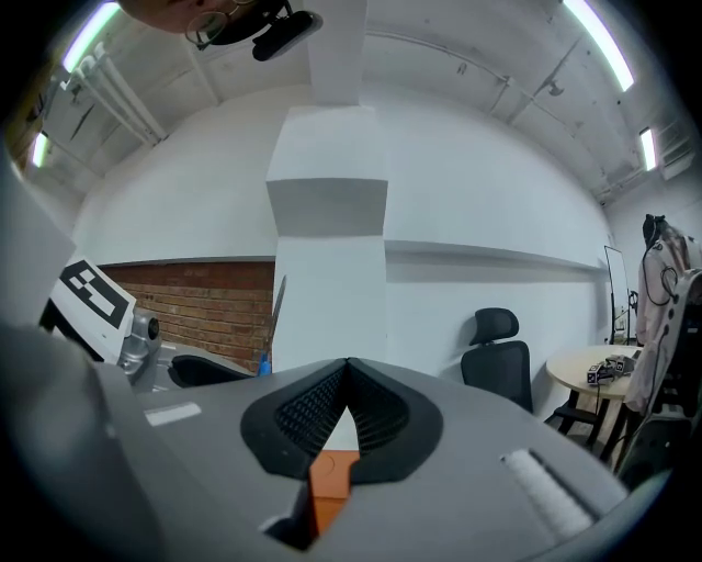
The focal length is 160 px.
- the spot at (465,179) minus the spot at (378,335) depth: 16.2 cm
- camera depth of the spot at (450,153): 74.7 cm
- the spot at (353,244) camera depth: 59.7 cm
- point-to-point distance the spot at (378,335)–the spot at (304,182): 56.4 cm
